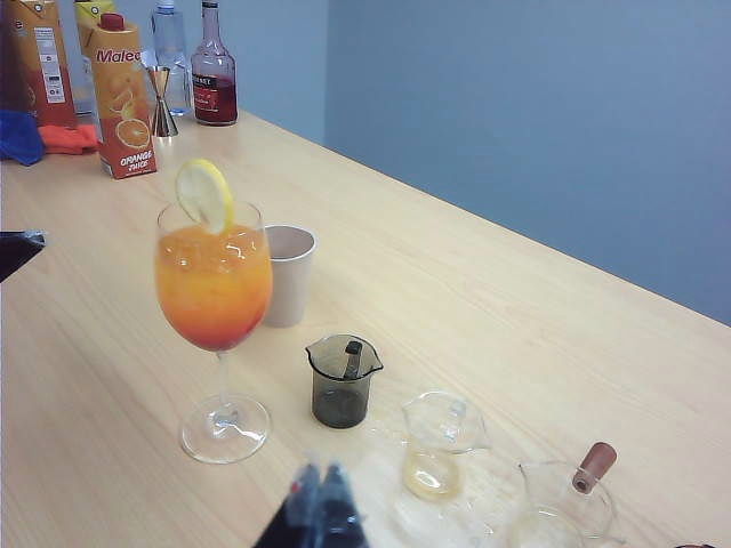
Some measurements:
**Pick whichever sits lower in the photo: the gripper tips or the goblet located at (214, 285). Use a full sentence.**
The gripper tips are lower in the photo.

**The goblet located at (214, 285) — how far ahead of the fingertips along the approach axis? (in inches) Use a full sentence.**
Looking down the gripper's axis, the fingertips are behind the goblet located at (214, 285) by 8.4in.

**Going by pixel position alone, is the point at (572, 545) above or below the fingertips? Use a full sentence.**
In the photo, the point at (572, 545) is below the fingertips.

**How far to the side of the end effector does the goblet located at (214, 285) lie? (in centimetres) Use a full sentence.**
The horizontal offset in the image from the tool tip to the goblet located at (214, 285) is 9.6cm to the left.

